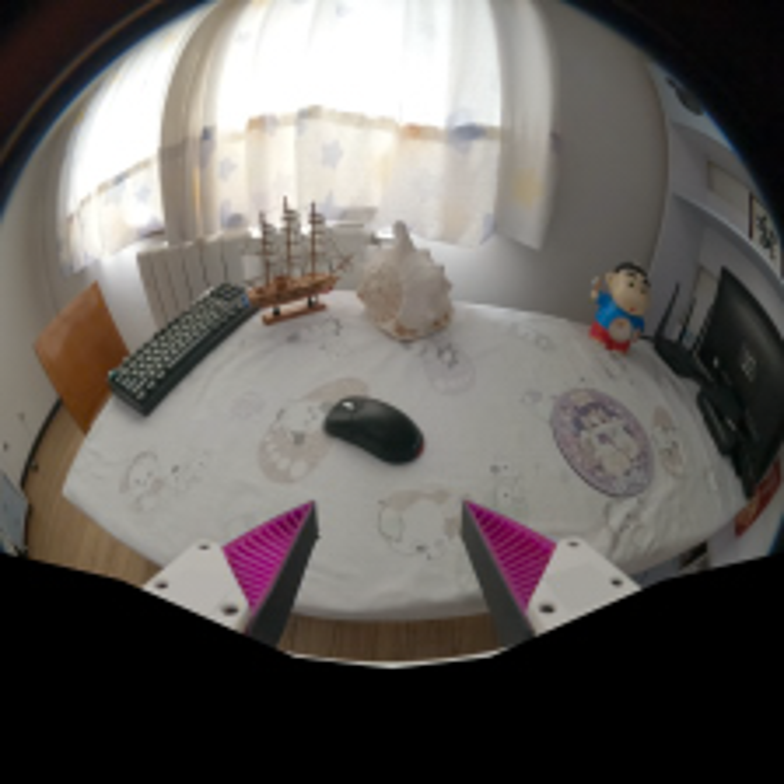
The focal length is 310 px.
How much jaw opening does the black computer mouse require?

60 millimetres, roughly.

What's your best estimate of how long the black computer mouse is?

Estimated 116 millimetres.

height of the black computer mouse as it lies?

It's 28 millimetres tall.

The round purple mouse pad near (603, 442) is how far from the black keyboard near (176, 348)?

Somewhere around 715 millimetres.

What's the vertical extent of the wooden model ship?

It's 176 millimetres tall.

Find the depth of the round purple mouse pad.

Somewhere near 395 millimetres.

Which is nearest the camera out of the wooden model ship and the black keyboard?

The black keyboard, by the look of it.

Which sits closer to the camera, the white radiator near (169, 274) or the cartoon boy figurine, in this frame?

The cartoon boy figurine sits closer.

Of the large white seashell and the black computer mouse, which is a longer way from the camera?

The large white seashell is further.

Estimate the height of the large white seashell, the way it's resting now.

It's 137 millimetres tall.

